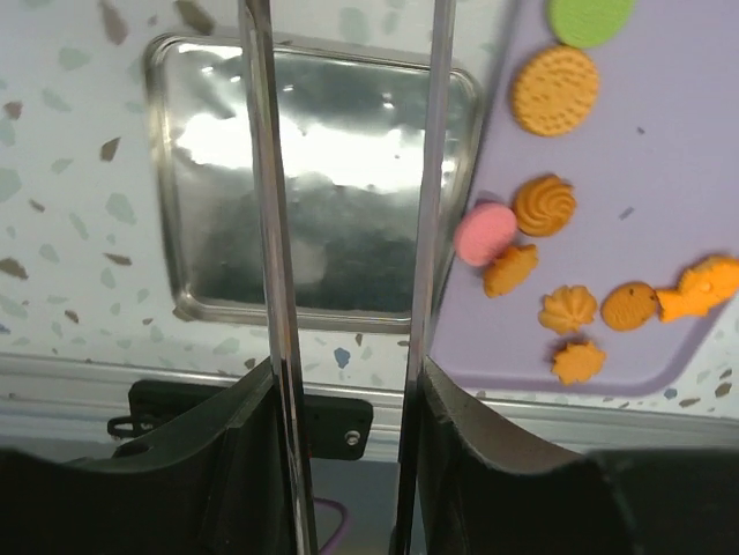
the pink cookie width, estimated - 4.4 centimeters.
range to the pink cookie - 28.9 centimeters.
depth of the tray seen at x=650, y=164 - 28.6 centimeters.
